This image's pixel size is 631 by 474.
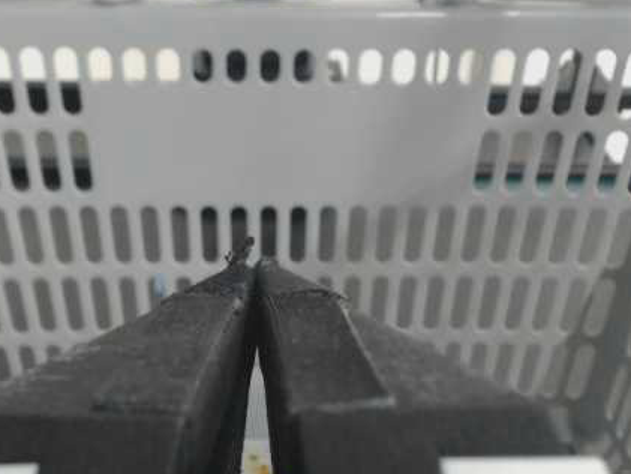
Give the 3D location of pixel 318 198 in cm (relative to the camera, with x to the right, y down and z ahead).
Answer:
(0.2, -2.0, 50.4)

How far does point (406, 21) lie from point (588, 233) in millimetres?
169

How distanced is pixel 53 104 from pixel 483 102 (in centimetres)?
21.4

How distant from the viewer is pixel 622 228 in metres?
0.52

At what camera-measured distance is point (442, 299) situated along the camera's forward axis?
0.54 meters

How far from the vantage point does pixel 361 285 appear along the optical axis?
21.01 inches

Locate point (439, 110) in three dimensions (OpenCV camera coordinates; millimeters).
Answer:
(63, -64, 484)

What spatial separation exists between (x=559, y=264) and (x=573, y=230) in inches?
0.86

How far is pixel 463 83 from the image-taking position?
1.569ft

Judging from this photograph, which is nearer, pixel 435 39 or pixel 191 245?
pixel 435 39

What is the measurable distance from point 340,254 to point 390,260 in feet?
0.09

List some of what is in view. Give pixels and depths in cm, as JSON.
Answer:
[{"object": "basket", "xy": [308, 18], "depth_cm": 43.7}]

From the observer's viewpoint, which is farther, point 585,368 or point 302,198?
point 585,368

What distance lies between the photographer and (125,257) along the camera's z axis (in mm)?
520

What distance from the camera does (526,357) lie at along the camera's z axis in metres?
0.56

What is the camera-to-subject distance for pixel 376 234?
521mm

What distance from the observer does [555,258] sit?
53.8 centimetres
